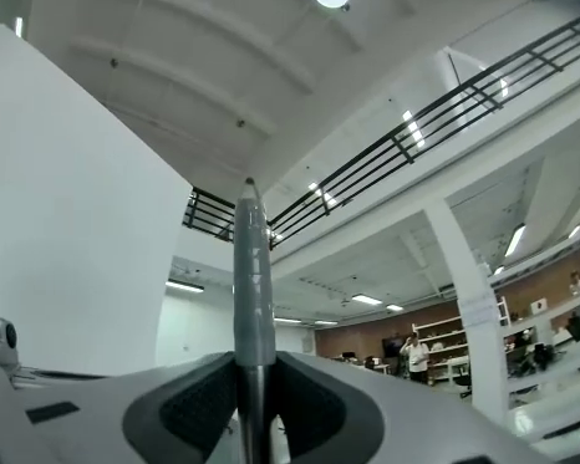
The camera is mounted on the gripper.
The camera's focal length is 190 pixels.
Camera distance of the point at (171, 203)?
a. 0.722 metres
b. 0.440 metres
a. 0.722 metres
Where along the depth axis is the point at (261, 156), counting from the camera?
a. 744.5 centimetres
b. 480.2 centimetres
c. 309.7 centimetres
b. 480.2 centimetres
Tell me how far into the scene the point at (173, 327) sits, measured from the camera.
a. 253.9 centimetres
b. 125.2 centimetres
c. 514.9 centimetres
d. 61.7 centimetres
a. 253.9 centimetres
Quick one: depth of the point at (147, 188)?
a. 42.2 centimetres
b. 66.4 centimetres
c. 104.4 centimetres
b. 66.4 centimetres
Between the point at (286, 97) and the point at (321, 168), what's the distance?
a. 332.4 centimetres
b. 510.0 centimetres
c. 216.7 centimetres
c. 216.7 centimetres
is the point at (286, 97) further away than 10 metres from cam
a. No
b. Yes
a. No
